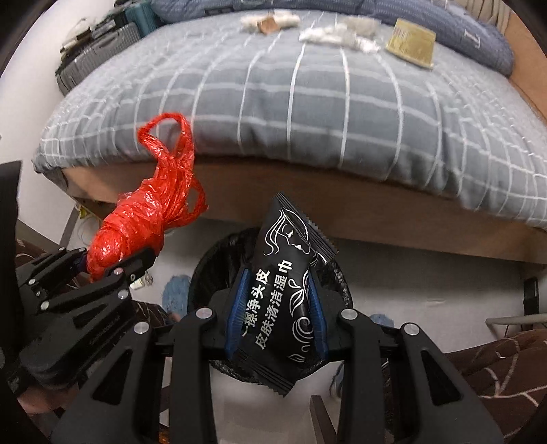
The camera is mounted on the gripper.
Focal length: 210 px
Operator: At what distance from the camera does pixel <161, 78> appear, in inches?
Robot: 7.2in
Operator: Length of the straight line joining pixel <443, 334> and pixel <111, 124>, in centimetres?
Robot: 96.4cm
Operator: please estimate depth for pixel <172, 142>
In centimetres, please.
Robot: 18.9cm
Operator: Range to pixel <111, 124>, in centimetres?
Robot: 19.6cm
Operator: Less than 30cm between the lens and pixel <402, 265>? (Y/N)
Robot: N
